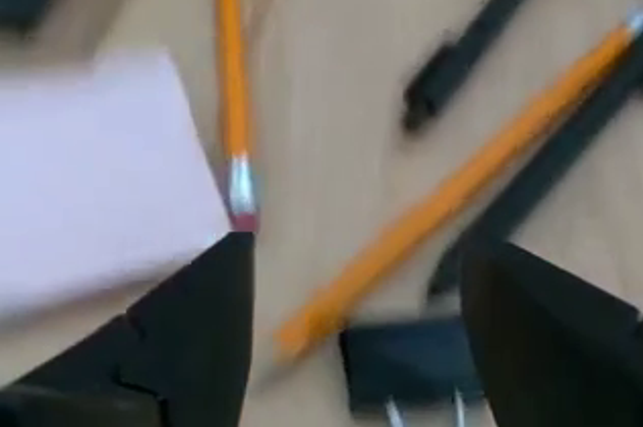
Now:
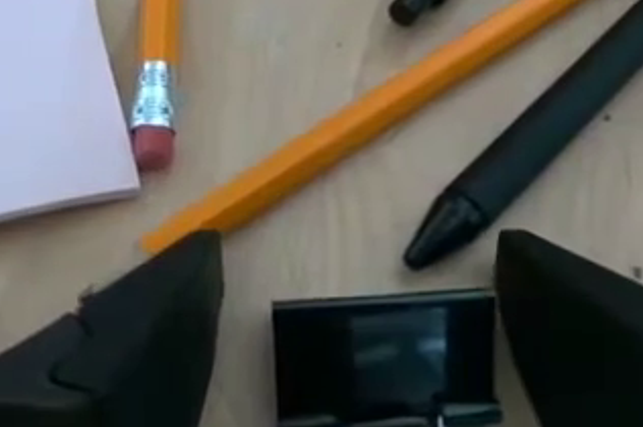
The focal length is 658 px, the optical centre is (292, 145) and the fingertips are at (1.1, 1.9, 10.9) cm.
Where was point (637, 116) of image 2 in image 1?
[576, 198]
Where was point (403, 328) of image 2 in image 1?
[429, 341]
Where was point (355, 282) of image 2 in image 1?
[395, 311]
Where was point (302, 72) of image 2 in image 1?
[341, 165]
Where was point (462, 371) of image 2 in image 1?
[471, 367]
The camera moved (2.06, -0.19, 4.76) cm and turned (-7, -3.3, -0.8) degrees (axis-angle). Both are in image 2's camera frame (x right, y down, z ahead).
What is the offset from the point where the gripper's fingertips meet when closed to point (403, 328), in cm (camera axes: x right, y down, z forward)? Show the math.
Same point in image 1: (429, 341)
Lens distortion: small
Without the rotation = (429, 341) rotated by (7, 3.3, 0.8) degrees = (462, 260)
Parallax in y = 260 - 328 = -68 px
Pixels from centre = 260 - 145 = 115 px
Depth = (focal length · move down - pixels from centre · move ahead) / parallax = (658 · (-0.19) - 115 · 4.76) / (-68) = (-125.02 - 547.4) / (-68) = -672.42 / (-68) = 9.9 cm
Right of the camera = (x - centre x) · depth / focal length = (403 - 292) · 9.9 / 658 = 1.7 cm
Down from the camera = (y - centre y) · depth / focal length = (328 - 145) · 9.9 / 658 = 2.8 cm
Offset = (right, down, depth) - fingertips = (1.7, 2.8, 9.9) - (1.1, 1.9, 10.9) = (0.6, 0.9, -1.0) cm
Between the fingers? yes
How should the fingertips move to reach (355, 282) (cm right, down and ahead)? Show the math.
Same point in image 1: (395, 311)
Lens distortion: small
Without the rotation = (395, 311) rotated by (7, 3.3, 0.8) degrees = (430, 231)
Parallax in x = 430 - 355 = 75 px
Pixels from centre = 430 - 292 = 138 px
Depth = (focal length · move right - pixels from centre · move ahead) / parallax = (658 · 2.06 - 138 · 4.76) / 75 = (1355.48 - 656.88) / 75 = 698.6 / 75 = 9.3 cm
Right of the camera = (x - centre x) · depth / focal length = (355 - 292) · 9.3 / 658 = 0.9 cm
Down from the camera = (y - centre y) · depth / focal length = (282 - 145) · 9.3 / 658 = 1.9 cm
Offset = (right, down, depth) - fingertips = (0.9, 1.9, 9.3) - (1.1, 1.9, 10.9) = (-0.2, 0.0, -1.6) cm
Between the fingers? yes
